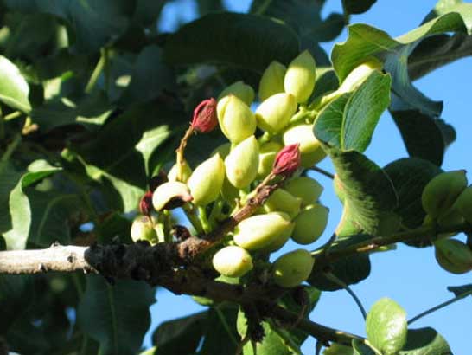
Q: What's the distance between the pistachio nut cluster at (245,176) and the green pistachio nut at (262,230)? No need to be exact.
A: 21mm
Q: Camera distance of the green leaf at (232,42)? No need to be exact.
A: 646mm
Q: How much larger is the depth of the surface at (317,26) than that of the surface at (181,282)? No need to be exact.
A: 273mm
